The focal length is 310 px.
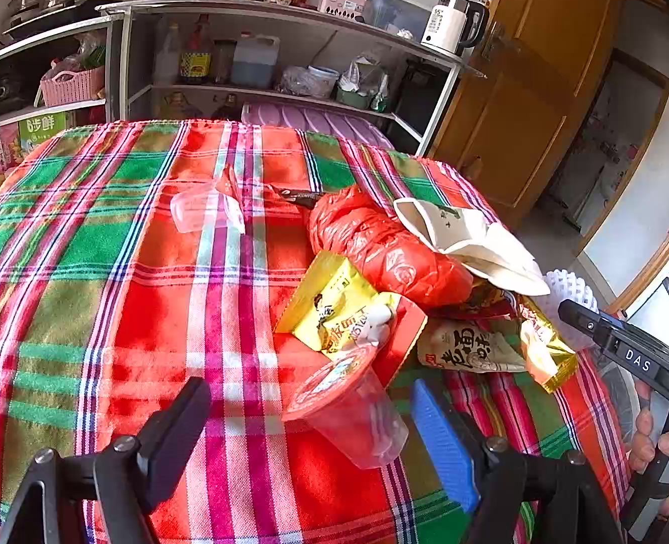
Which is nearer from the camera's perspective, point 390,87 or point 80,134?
point 80,134

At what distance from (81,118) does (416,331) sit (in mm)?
1132

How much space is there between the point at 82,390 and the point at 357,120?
1276mm

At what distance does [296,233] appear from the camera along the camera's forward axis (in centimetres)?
21.0

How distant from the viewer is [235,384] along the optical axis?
0.400 ft

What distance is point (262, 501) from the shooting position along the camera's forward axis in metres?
0.091

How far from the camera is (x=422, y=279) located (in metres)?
0.124

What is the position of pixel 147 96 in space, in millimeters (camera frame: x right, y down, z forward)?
(-671, -676, 858)

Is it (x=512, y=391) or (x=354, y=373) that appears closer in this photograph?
(x=354, y=373)

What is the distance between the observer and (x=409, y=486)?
0.111 metres

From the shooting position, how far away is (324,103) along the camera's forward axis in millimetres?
1090

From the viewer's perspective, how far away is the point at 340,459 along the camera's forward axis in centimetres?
11.4

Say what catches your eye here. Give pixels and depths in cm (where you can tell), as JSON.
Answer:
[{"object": "clear cup", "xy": [348, 414]}, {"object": "plaid table", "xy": [63, 303], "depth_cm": 11.6}]

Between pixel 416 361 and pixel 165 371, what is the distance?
0.129 m

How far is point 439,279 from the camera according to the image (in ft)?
0.405

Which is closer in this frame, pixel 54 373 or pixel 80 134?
pixel 54 373

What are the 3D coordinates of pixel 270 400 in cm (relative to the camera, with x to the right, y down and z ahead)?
(-2.7, 5.5, 12.3)

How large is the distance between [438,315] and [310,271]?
9.4cm
